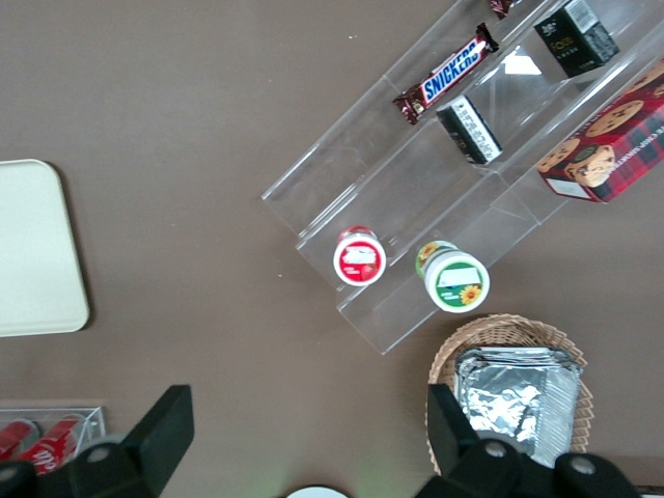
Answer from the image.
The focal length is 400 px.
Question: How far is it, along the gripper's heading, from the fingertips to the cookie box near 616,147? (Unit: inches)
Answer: 7.7 inches

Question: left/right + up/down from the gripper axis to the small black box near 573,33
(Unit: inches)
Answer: 9.7 inches right, 9.4 inches up

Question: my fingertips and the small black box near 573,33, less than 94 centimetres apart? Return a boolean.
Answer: True

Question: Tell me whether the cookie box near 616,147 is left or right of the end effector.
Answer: Right

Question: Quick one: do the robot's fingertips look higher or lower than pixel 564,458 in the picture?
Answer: Higher

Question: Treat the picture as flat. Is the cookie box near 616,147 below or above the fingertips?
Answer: Above

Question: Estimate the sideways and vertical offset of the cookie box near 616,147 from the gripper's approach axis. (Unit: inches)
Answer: 9.6 inches right, 4.5 inches up

